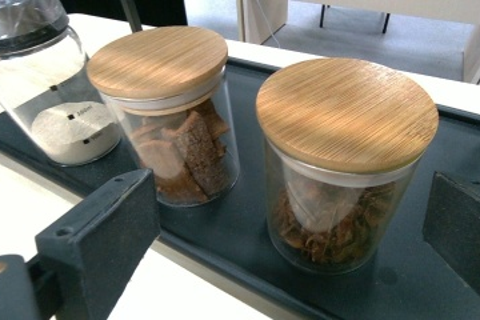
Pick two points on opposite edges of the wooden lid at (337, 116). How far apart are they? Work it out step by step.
Physical span ≈ 6.5 cm
Edge pixels: (258, 116), (436, 116)
Apparent span = 436 − 258 = 178 px
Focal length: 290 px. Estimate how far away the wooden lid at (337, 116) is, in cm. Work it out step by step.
Depth = focal length × physical span ÷ apparent span = 290 × 6.5 ÷ 178 = 10.6 cm
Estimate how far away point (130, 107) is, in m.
0.13
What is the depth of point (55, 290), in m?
0.05
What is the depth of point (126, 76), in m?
0.13
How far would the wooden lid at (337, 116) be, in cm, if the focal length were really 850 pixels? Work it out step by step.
Depth = focal length × physical span ÷ apparent span = 850 × 6.5 ÷ 178 = 31.0 cm
